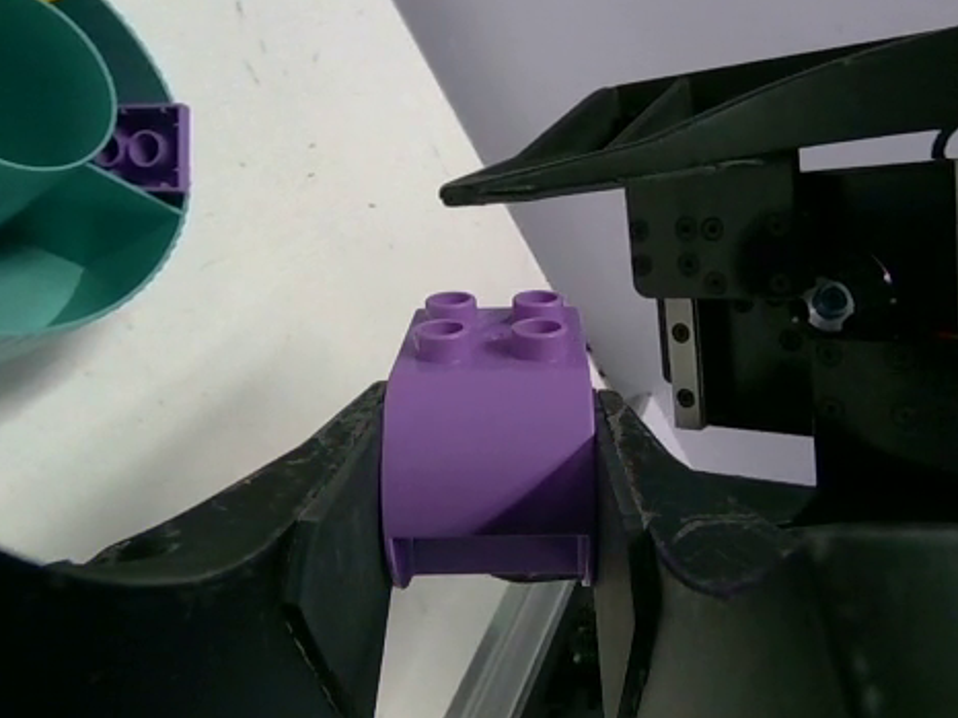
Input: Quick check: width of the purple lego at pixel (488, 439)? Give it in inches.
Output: 1.2 in
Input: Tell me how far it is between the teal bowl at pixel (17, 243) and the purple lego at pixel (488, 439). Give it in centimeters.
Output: 28.0 cm
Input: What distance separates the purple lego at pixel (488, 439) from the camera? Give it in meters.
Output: 0.121 m
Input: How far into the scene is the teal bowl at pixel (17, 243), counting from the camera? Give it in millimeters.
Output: 316 mm
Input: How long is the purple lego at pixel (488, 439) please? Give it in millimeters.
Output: 48 mm
